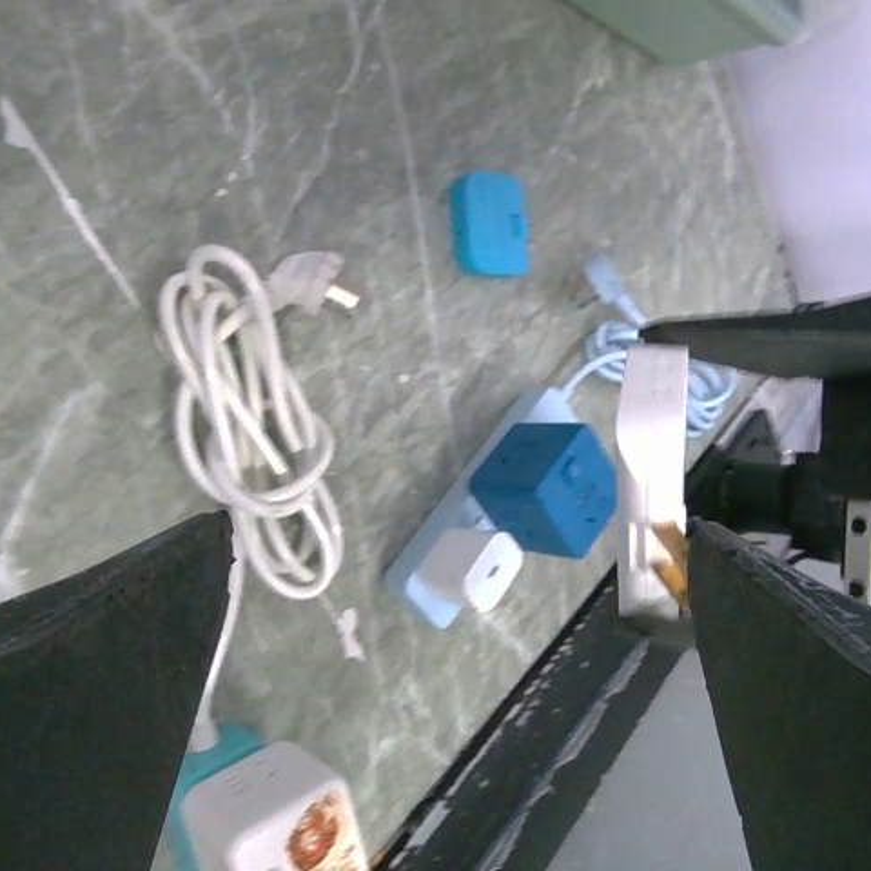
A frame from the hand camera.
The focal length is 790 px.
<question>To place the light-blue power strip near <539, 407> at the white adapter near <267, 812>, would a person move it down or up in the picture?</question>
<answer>down</answer>
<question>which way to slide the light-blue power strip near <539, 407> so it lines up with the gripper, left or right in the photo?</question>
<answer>left</answer>
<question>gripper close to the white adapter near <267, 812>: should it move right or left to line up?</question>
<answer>left</answer>
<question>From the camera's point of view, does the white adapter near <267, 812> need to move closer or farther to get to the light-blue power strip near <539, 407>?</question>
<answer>farther</answer>
